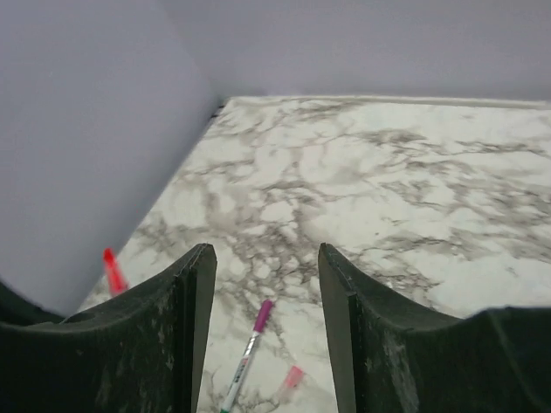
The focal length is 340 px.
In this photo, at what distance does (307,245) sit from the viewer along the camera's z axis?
0.480 m

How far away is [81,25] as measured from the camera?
21.56 inches

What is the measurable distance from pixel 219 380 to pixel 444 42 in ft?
1.761

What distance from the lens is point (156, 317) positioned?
0.079 meters

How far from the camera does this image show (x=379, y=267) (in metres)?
0.423

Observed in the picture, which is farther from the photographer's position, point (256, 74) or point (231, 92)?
point (231, 92)

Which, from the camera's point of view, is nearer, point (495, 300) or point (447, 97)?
point (495, 300)

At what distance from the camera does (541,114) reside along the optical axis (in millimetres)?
454

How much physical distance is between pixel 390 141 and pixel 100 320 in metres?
0.522

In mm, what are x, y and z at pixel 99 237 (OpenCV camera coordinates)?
(-324, 56, 631)

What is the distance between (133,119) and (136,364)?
0.659 metres

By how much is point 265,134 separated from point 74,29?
0.350 meters

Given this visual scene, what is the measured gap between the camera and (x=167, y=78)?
27.44 inches

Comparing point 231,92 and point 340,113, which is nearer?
point 340,113

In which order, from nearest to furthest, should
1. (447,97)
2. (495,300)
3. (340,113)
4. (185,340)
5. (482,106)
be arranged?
(185,340) < (495,300) < (482,106) < (447,97) < (340,113)

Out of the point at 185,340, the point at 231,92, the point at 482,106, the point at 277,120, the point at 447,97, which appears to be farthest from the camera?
the point at 231,92

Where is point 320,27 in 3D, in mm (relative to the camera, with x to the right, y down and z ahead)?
(72, -282, 538)

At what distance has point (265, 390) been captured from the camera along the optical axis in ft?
1.289

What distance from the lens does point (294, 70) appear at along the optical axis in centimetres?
64.3

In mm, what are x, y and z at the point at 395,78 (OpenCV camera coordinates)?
(195, -209, 553)

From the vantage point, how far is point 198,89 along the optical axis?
770mm

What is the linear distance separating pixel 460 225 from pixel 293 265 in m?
0.217

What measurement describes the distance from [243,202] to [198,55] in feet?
1.210
